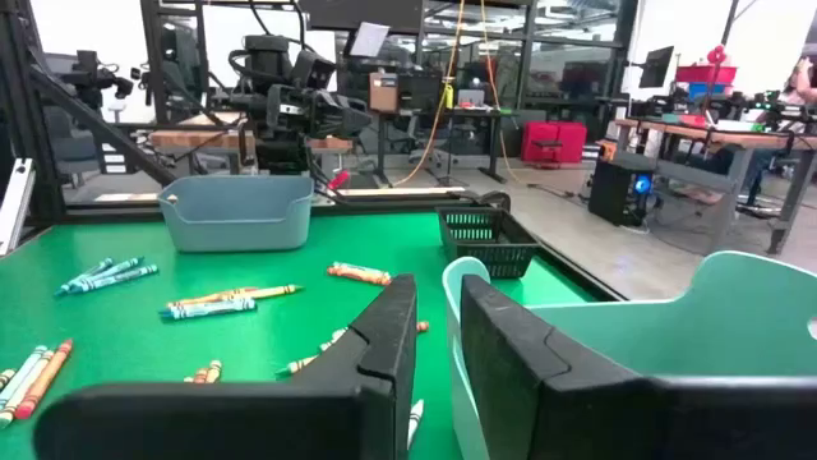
### Compared with the jaws, is the orange-red crayon @ (44, 381) on the left or the right?
left

### From what the wrist cam shows, up or down to be dead-on the orange-red crayon @ (44, 381)?
down

### find the forward offset of the orange-red crayon @ (44, 381) from the fingertips along the gripper's axis
Give it in metres.
0.160 metres

